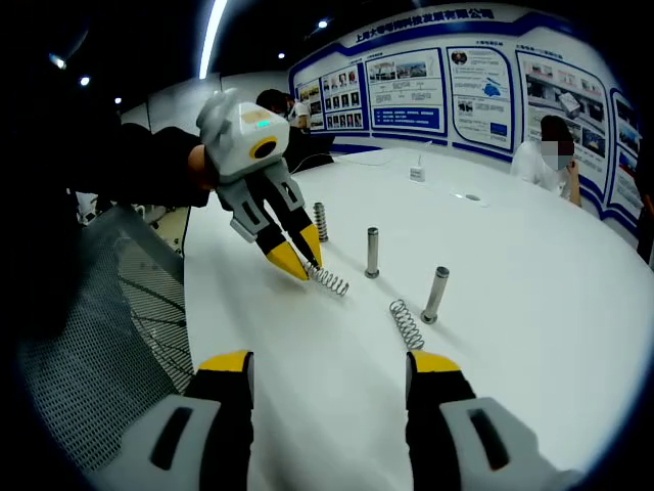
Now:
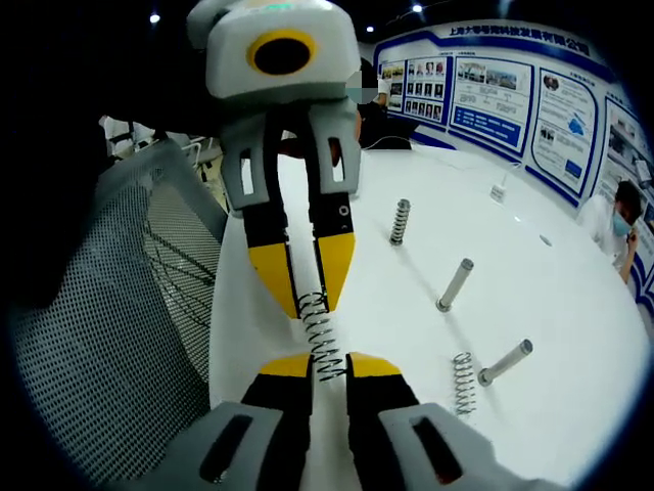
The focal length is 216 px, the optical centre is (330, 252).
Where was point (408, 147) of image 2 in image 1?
[330, 161]
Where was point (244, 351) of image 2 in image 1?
[219, 349]
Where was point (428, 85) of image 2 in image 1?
[344, 96]
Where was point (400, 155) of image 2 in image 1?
[322, 170]
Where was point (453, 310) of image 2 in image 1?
[380, 274]
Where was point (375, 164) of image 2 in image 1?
[300, 183]
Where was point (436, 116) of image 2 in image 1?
[358, 123]
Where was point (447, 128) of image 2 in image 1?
[370, 132]
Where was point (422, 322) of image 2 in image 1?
[355, 290]
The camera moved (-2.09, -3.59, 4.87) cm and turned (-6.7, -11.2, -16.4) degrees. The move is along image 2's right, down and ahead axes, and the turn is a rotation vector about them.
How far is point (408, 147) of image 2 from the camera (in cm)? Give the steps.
Same point in image 1: (330, 161)
Lens distortion: too large to triangulate
Depth by eye ~ 69.9 cm
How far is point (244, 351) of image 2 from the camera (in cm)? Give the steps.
Same point in image 1: (219, 349)
Lens distortion: too large to triangulate
Depth by eye ~ 14.8 cm
